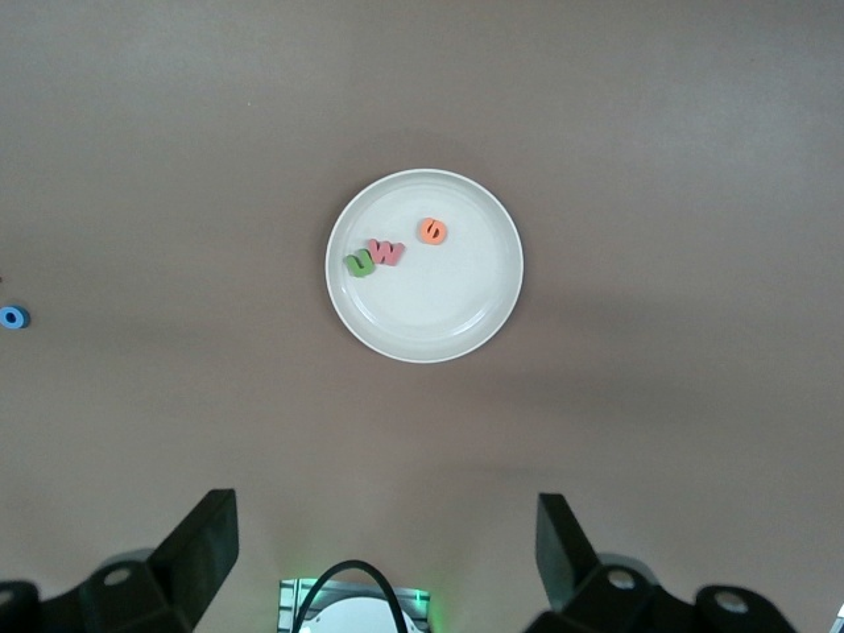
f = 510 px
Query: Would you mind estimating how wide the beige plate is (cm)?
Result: 20 centimeters
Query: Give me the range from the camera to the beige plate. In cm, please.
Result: 55 centimeters
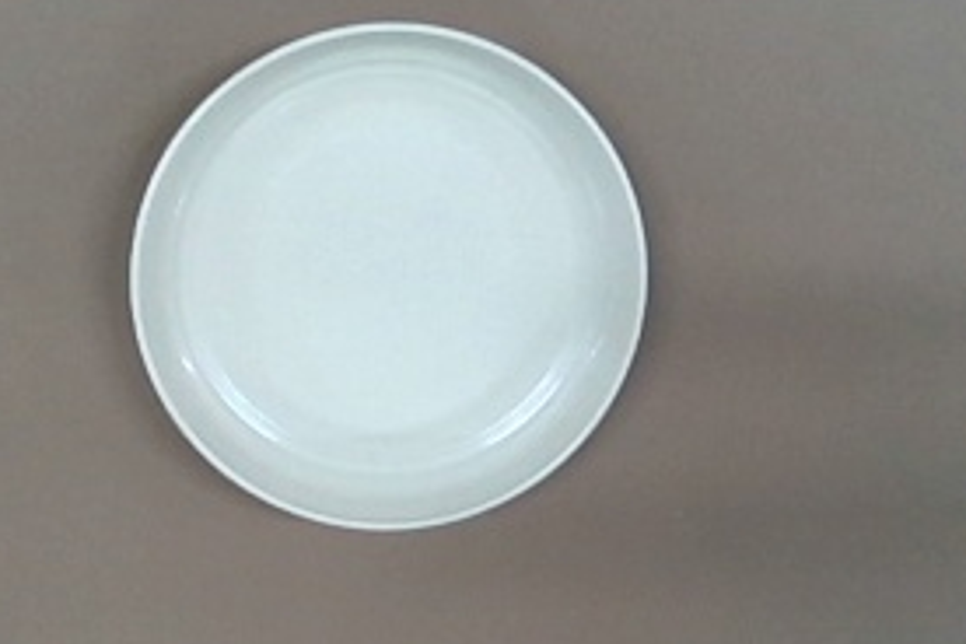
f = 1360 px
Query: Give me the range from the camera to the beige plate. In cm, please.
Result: 54 centimeters
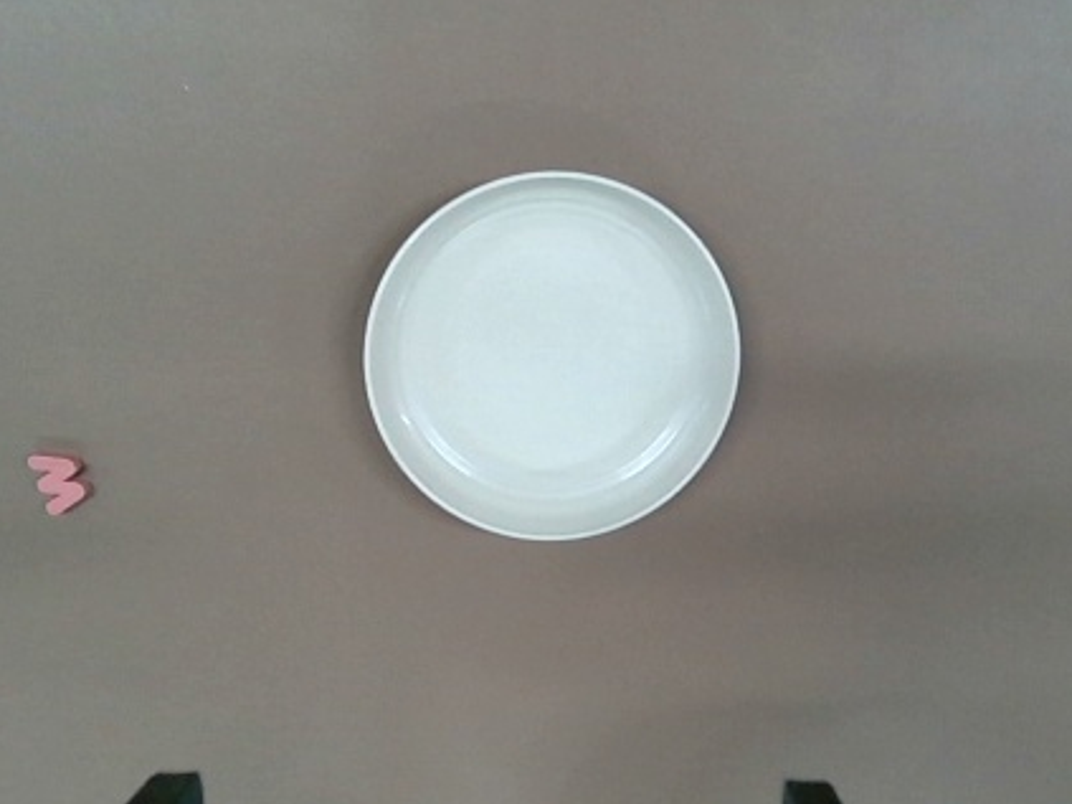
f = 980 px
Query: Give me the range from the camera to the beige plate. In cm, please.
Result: 54 centimeters
